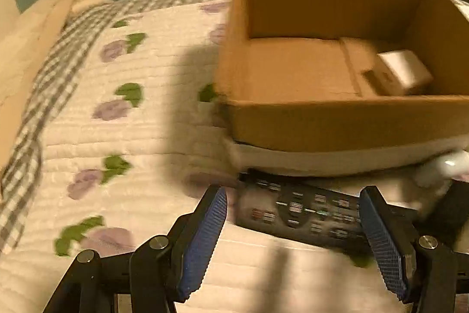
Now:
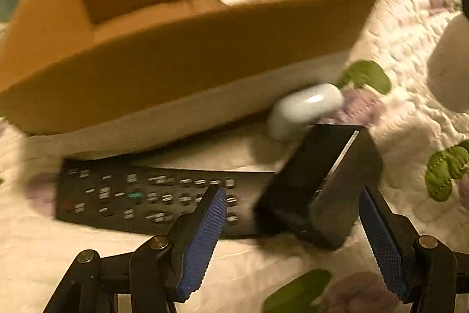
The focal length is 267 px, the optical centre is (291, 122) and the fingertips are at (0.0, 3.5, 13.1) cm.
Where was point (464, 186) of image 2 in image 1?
out of view
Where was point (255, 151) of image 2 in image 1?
[402, 190]
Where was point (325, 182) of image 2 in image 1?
[465, 223]
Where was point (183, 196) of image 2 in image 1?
[358, 218]
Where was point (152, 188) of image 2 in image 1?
[336, 209]
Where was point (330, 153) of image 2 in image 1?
[467, 203]
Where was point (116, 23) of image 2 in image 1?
[272, 44]
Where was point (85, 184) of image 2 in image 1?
[274, 196]
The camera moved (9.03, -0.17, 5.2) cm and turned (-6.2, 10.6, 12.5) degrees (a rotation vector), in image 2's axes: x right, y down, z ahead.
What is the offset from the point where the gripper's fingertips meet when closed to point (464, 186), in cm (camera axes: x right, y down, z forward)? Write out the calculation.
In image 1: out of view, so can't triangulate
Depth by eye ~ 13.9 cm
Right of the camera ~ 10.9 cm
Down from the camera ~ 4.0 cm
From the fingertips = (right, down, depth) - fingertips = (10.9, 4.0, 13.9) - (0.0, 3.5, 13.1) = (10.9, 0.5, 0.8) cm
Would closing now pinch that exact spot? no
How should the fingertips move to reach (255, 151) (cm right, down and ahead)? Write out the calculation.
In image 1: (402, 190)
Lens distortion: too large to triangulate
Depth by eye ~ 18.4 cm
Right of the camera = (x - centre x) * depth / focal length = (255 - 291) * 18.4 / 267 = -2.5 cm
Down from the camera = (y - centre y) * depth / focal length = (151 - 122) * 18.4 / 267 = 2.0 cm
From the fingertips = (right, down, depth) - fingertips = (-2.5, 2.0, 18.4) - (0.0, 3.5, 13.1) = (-2.5, -1.5, 5.3) cm
Would closing now pinch that exact spot? no
